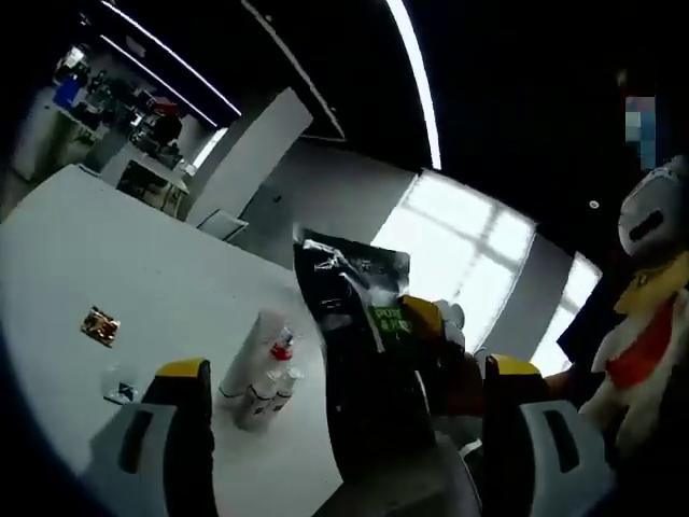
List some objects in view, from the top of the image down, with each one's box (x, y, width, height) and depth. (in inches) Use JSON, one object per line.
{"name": "white chair", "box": [197, 209, 52, 33], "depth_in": 47.5}
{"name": "white plastic bottle", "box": [266, 367, 38, 56], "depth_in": 10.9}
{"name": "white plastic bottle", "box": [235, 372, 45, 59], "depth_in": 9.7}

